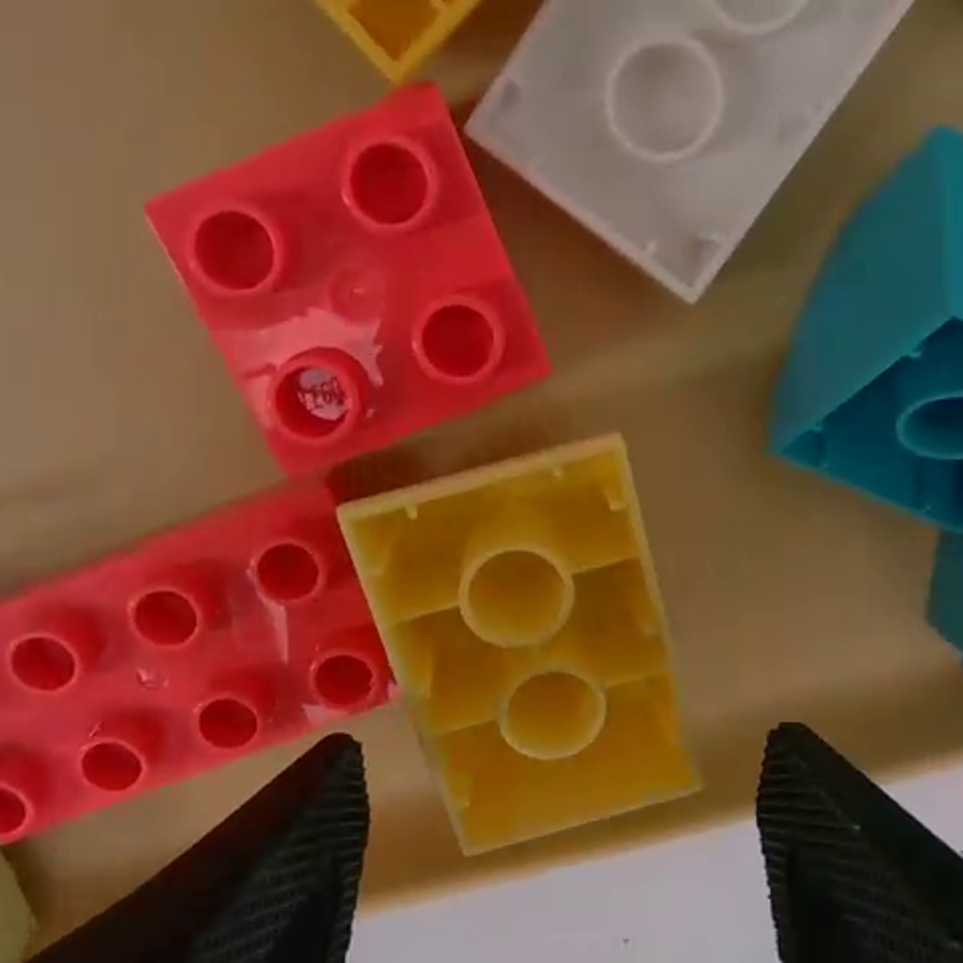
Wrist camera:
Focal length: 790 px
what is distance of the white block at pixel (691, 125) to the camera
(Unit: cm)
8.7 centimeters
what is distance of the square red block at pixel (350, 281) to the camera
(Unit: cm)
8.2 centimeters
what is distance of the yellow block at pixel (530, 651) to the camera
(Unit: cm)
9.7 centimeters
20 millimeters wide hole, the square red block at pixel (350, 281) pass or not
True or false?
False
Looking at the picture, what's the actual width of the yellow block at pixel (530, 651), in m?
0.032 meters
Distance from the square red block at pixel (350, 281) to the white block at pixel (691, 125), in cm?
4.1 centimeters
